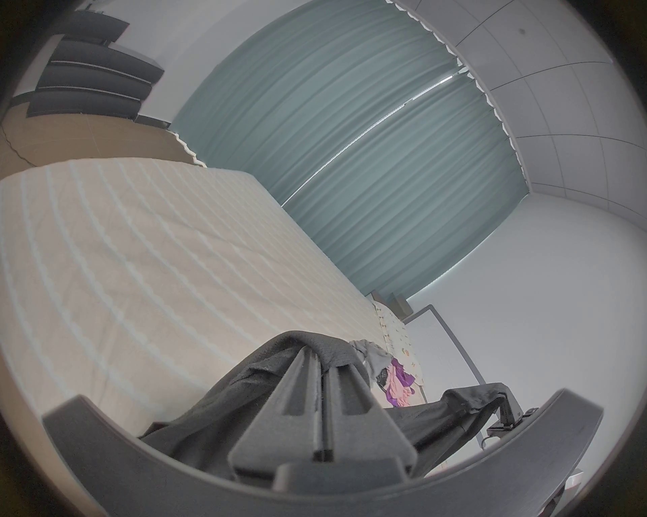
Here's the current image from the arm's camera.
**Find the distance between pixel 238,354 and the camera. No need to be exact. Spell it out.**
thirty-two centimetres

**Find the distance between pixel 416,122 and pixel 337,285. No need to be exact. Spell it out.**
one hundred sixty centimetres

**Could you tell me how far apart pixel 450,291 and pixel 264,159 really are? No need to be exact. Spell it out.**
two hundred twenty-two centimetres

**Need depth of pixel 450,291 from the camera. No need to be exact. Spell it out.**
one hundred fifty-three centimetres

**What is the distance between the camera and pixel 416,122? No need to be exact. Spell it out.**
one hundred twenty-two centimetres

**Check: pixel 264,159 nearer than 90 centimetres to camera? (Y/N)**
N

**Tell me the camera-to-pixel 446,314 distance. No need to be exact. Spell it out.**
one hundred thirty-eight centimetres

